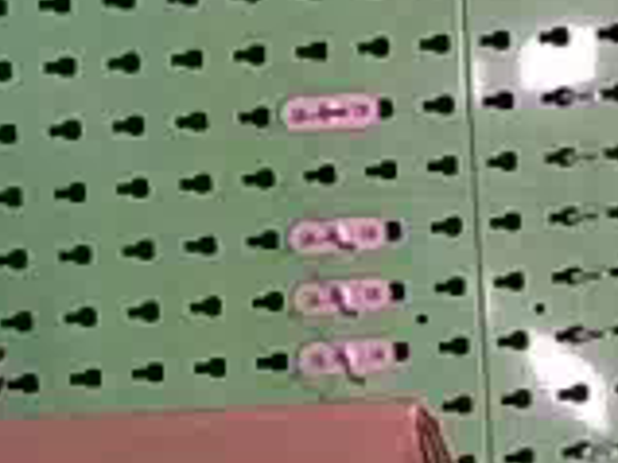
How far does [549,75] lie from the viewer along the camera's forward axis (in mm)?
703

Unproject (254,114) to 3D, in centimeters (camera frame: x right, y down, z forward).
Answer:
(-4.5, -10.2, 72.3)

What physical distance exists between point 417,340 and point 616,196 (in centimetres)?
21.4

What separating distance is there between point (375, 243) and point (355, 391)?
0.426 feet

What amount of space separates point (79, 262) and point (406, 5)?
35.2cm

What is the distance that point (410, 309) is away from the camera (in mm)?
730

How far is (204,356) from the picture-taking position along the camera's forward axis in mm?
732

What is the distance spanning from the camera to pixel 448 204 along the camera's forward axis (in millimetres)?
717

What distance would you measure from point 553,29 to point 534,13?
2.2 centimetres

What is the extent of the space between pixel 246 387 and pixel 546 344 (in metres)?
0.262

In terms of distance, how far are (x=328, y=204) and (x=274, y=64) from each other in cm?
12.7

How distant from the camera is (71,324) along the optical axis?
726mm

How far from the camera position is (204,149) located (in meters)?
0.707

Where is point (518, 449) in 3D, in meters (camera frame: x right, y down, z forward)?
(0.186, 0.190, 0.748)

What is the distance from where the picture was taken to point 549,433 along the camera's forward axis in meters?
0.747

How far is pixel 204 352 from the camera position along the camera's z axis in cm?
73.2

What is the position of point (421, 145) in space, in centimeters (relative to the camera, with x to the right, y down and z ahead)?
(9.8, -7.4, 71.0)

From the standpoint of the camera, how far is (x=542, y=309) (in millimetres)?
732
